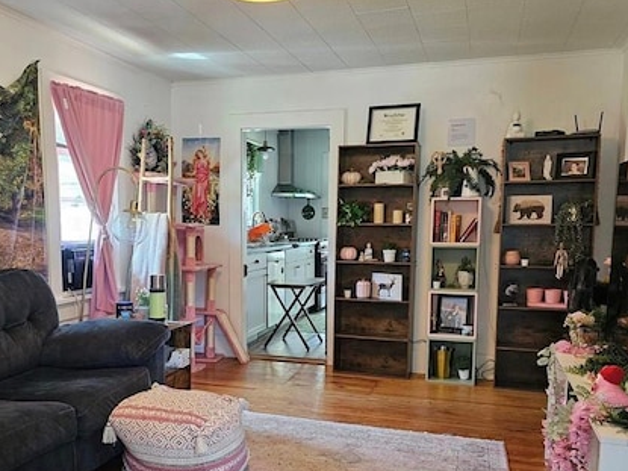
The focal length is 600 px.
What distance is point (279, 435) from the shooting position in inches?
134

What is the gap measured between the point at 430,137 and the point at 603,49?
1.30 meters

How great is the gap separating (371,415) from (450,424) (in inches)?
19.1

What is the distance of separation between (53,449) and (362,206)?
343 cm

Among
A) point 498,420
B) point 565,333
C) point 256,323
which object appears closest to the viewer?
point 498,420

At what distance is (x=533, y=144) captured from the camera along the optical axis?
15.9 ft

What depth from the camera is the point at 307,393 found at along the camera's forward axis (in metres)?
4.35

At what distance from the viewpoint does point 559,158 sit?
4709mm

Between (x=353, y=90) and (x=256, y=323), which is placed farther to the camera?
(x=256, y=323)

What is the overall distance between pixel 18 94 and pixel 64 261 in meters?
1.12

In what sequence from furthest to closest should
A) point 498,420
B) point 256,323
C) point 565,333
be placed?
point 256,323 → point 565,333 → point 498,420

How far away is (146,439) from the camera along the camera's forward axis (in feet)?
8.10

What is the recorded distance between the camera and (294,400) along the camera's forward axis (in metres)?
4.15

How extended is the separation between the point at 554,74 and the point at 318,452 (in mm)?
3358

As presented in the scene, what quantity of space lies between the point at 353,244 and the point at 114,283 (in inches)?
81.5

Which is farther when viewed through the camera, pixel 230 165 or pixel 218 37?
pixel 230 165

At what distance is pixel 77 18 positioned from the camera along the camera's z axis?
3689mm

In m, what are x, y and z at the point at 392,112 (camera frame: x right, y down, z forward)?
(0.62, -0.98, 5.08)

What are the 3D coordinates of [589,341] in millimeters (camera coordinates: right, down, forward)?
(1313, 515, 3018)

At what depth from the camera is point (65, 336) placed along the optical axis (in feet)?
10.0

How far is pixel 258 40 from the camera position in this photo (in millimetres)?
4186

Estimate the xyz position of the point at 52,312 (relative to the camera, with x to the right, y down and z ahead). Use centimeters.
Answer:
(-146, 43, 321)

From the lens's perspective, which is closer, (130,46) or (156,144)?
(130,46)
